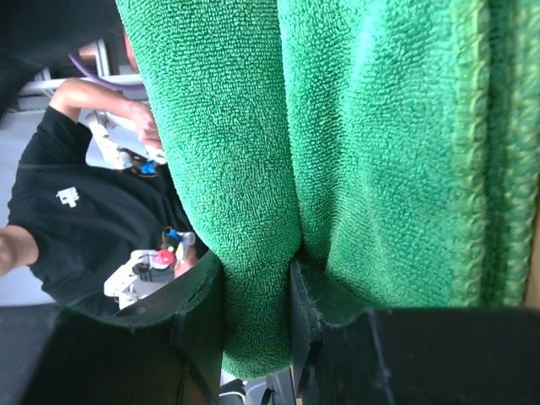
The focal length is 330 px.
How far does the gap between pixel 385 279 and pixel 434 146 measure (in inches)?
1.64

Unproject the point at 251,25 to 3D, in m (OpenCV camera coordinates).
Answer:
(-0.006, -0.051, 0.094)

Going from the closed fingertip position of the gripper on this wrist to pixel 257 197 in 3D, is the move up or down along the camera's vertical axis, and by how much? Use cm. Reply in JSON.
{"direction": "up", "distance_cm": 2.2}

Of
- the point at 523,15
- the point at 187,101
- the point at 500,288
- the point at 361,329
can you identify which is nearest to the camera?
the point at 361,329

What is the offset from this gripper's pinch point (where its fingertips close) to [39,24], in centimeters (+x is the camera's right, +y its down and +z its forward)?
(-10.7, -10.7, 1.0)

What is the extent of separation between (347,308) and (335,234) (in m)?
0.041

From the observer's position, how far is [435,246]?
0.080 metres

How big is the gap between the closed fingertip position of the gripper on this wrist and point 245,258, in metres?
0.033

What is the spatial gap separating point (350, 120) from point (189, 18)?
52 mm

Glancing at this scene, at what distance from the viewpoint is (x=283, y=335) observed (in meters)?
0.133

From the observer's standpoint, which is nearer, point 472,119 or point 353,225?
point 472,119

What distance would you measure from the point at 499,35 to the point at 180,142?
83 mm

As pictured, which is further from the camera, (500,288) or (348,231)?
(348,231)

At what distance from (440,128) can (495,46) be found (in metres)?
0.017

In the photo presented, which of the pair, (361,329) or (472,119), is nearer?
(361,329)

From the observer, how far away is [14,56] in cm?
17.0

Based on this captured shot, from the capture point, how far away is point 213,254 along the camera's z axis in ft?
0.401

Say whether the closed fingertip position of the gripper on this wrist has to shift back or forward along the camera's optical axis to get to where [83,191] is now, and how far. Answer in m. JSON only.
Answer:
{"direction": "forward", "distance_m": 0.727}

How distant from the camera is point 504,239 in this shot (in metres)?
0.074

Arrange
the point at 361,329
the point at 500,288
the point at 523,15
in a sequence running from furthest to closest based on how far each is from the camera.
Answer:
the point at 500,288 > the point at 523,15 > the point at 361,329

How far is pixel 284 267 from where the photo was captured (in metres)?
0.123

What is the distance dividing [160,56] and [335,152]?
0.058 m

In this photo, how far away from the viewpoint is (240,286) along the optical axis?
0.395 ft

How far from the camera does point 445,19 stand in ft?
0.203

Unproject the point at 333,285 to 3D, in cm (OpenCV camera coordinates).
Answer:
(1.7, 2.2, 9.2)

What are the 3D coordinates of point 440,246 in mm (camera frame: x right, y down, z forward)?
(40, 10, 79)

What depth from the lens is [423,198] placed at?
0.257 ft
